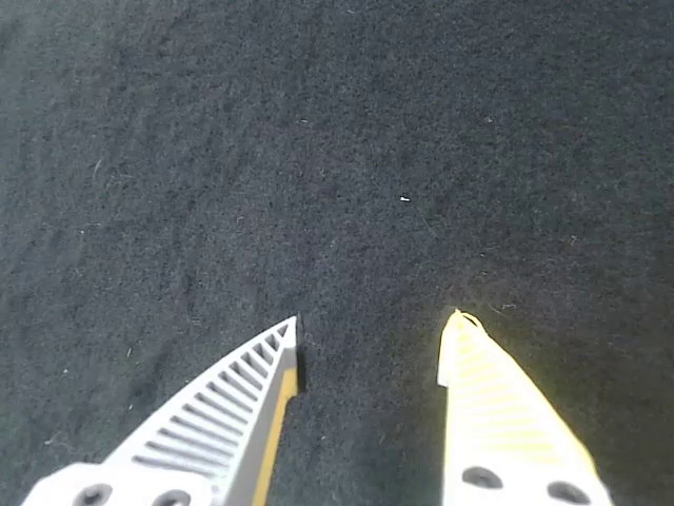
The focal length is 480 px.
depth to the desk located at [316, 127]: 0.189 metres
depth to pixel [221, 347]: 0.165 metres
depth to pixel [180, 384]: 0.163 metres
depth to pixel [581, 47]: 0.183 metres
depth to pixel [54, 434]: 0.165 metres
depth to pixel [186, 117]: 0.200 metres
